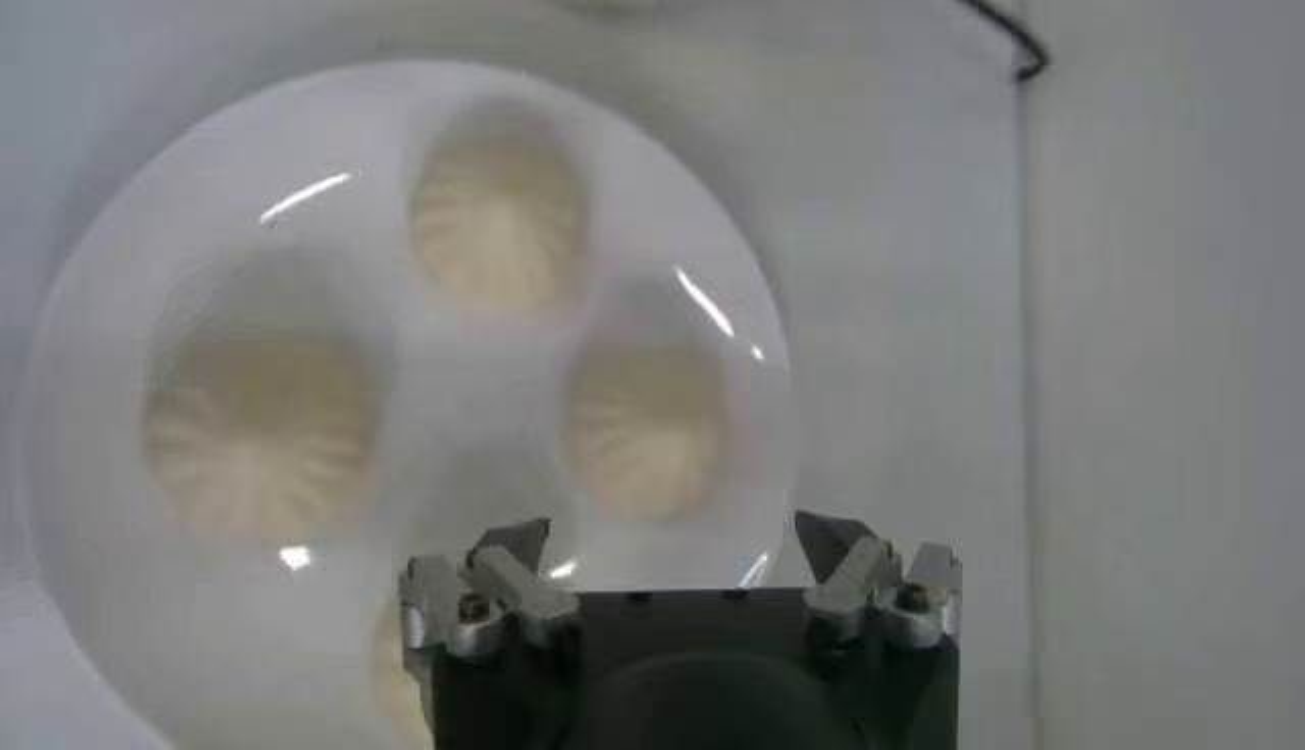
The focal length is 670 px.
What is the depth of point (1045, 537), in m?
0.429
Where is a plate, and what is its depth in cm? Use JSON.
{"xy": [121, 245], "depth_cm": 24.9}
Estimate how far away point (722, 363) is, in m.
0.346
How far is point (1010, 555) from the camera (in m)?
0.424
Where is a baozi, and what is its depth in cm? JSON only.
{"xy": [643, 422], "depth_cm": 33.7}
